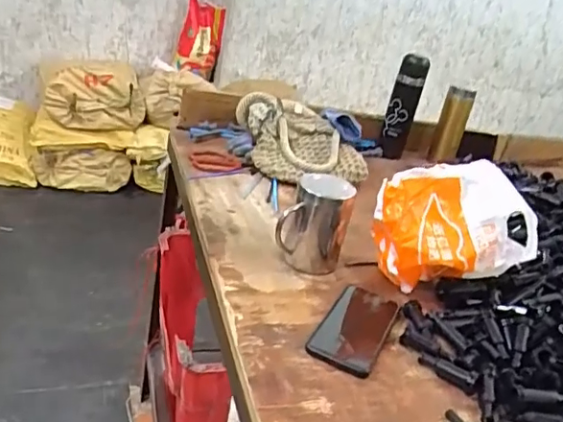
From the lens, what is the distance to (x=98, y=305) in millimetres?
1711

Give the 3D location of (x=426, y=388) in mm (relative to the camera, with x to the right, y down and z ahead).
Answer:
(154, 189, 589)

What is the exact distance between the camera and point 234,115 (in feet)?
3.735

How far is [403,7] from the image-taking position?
8.366 ft

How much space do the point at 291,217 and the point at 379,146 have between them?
1.819 feet

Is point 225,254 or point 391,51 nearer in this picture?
point 225,254

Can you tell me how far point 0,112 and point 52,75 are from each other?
1.369ft

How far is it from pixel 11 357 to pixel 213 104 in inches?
34.70

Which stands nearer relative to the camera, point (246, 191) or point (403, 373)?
point (403, 373)

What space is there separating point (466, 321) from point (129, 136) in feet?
5.774

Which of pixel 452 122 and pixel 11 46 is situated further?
pixel 11 46

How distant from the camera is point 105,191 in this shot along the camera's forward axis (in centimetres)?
227.4

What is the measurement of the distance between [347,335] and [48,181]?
1.807 meters

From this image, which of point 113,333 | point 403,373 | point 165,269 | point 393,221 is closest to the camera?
point 403,373

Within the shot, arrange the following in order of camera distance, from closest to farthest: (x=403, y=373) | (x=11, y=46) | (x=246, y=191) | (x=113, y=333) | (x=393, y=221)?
1. (x=403, y=373)
2. (x=393, y=221)
3. (x=246, y=191)
4. (x=113, y=333)
5. (x=11, y=46)

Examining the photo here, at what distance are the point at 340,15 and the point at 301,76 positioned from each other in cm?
33.2

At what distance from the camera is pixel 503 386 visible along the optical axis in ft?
1.967

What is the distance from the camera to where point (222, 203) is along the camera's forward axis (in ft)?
2.885

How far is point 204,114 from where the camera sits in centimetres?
115.5

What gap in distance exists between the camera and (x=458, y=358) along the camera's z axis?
0.617m

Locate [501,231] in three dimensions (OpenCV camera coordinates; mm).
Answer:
(275, 26, 694)

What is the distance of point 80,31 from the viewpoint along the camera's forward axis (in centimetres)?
258.1

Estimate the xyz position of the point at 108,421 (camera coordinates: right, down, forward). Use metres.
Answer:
(-0.416, 0.508, 1.335)
